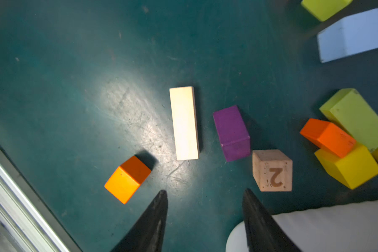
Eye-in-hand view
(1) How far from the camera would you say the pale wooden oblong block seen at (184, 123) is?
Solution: around 15.3 cm
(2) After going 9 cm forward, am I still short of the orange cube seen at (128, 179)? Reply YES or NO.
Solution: NO
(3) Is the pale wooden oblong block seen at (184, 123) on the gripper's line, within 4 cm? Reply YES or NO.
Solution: YES
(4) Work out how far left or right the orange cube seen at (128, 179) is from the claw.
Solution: 7.8 cm left
